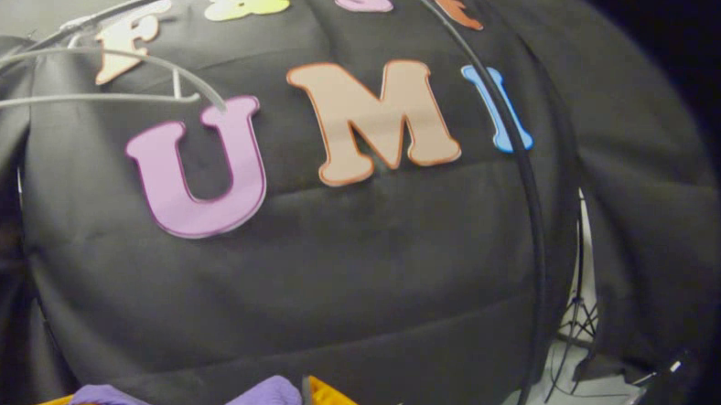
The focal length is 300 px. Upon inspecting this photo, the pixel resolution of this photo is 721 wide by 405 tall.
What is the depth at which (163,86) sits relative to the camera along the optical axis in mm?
509

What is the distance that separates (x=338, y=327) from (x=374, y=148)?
0.404 metres

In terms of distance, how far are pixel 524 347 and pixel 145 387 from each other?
3.253 feet

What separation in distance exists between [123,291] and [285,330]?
352 mm

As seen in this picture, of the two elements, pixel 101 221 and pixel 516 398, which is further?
pixel 516 398

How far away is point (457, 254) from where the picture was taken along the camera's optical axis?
1.960 ft

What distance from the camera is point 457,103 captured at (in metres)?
0.660

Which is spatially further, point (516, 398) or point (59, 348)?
point (516, 398)

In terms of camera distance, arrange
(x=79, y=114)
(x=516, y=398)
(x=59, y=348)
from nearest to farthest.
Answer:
(x=59, y=348) < (x=79, y=114) < (x=516, y=398)

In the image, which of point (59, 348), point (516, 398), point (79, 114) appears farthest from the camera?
point (516, 398)

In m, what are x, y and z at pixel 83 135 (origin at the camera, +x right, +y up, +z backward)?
(-0.618, 0.234, -0.446)

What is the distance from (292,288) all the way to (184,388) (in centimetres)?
35.6

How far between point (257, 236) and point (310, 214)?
109 mm

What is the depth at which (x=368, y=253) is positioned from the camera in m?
0.553

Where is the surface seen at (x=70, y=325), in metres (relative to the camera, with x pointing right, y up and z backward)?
(-0.608, -0.268, -0.334)

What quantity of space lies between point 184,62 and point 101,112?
0.244 metres

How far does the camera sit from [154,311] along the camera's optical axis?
0.426m

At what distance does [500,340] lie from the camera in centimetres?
62.0

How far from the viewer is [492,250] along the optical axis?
2.040 feet

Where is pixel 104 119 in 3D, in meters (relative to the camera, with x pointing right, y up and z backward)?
(-0.561, 0.270, -0.467)

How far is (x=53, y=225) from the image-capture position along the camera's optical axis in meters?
0.367

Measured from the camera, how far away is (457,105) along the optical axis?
658mm
